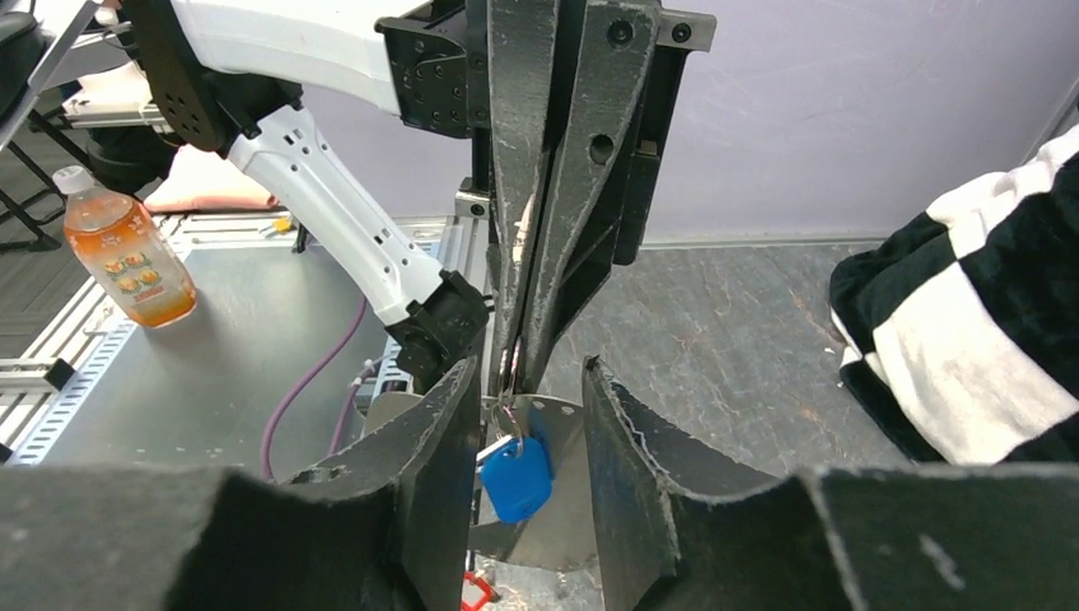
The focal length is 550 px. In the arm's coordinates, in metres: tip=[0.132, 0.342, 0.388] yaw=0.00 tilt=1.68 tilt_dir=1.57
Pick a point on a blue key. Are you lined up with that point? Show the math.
Blue key: pixel (514, 476)
Spot straight below the gripper: (536, 438)
Offset right in the picture ≈ -0.007 m
Offset up in the picture ≈ -0.010 m
Picture right, in the arm's axes = (cos(yaw), sin(yaw)) = (cos(0.00), sin(0.00)) = (1.000, 0.000)
Picture up, in the arm's axes = (-sin(yaw), cos(yaw)) = (0.000, 1.000)
Move = offset right × picture right + offset up × picture up = -0.007 × (1.000, 0.000) + (-0.010) × (0.000, 1.000) = (-0.007, -0.010) m
Target = tip + move = (0.132, 0.342) + (-0.007, -0.010) = (0.125, 0.332) m
Distance to move = √((-0.007)² + (-0.010)²) = 0.012 m
Lined up (within 0.02 m)? 0.012 < 0.02, so yes
